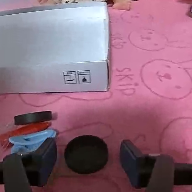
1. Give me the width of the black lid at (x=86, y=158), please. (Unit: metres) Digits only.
0.033
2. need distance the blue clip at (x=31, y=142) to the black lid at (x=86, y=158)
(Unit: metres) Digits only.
0.046
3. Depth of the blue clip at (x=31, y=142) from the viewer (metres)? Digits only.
0.172
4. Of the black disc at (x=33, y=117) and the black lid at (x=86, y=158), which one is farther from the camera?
black disc
